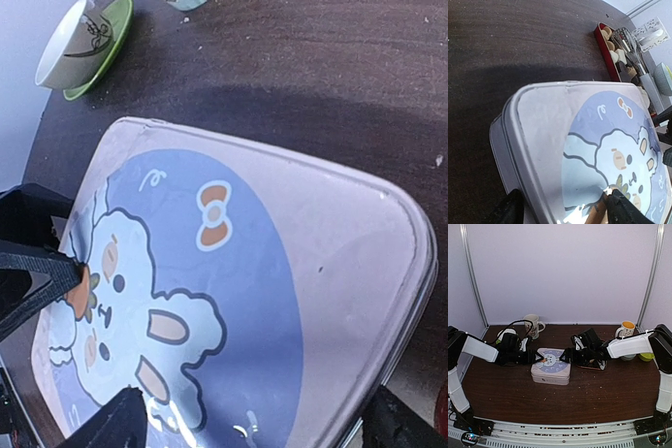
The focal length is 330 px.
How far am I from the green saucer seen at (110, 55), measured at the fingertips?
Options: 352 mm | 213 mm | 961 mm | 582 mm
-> 352 mm
